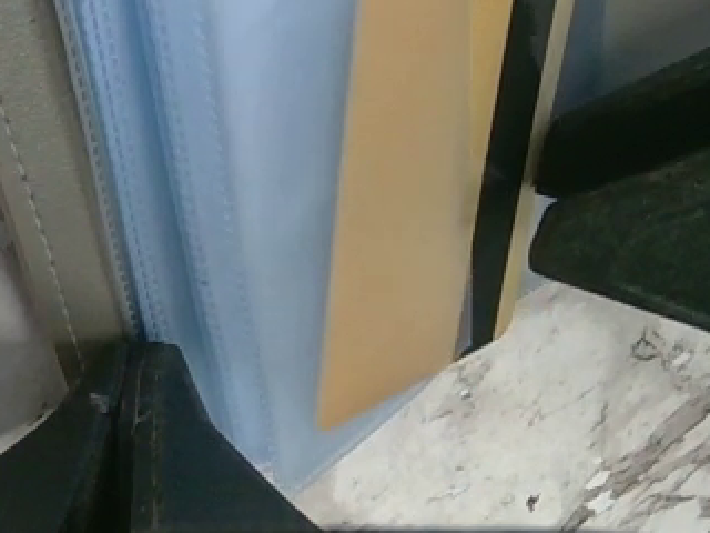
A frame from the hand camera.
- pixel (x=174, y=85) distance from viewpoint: 0.121 metres
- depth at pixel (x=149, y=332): 0.140 metres
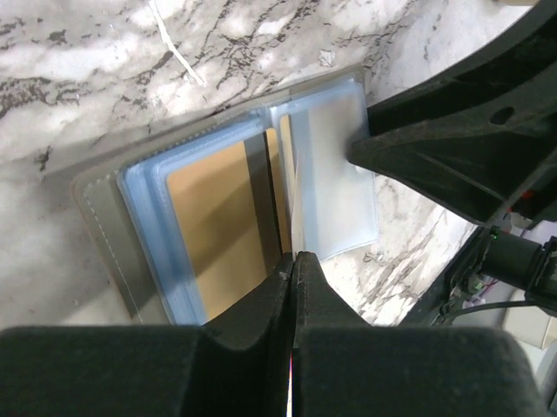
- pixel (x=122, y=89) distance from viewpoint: 0.131 metres
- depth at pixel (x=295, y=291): 0.101 metres
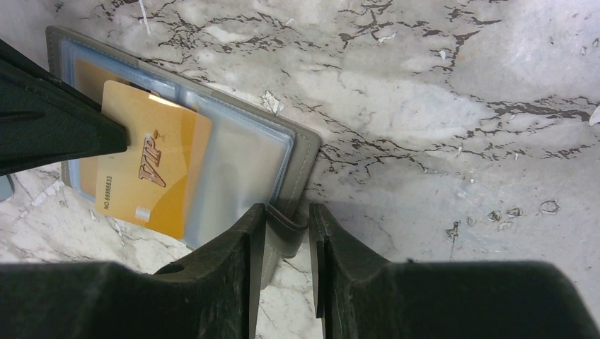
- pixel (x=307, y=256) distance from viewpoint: 0.168 metres
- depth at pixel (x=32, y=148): 0.136 metres
